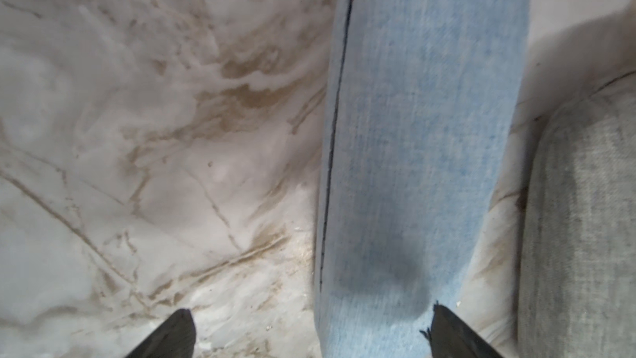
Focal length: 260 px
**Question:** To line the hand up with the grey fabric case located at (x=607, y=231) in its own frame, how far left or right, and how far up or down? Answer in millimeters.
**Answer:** 97 mm to the right; 33 mm up.

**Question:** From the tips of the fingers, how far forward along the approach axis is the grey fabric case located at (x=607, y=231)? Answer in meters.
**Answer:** 0.006 m.

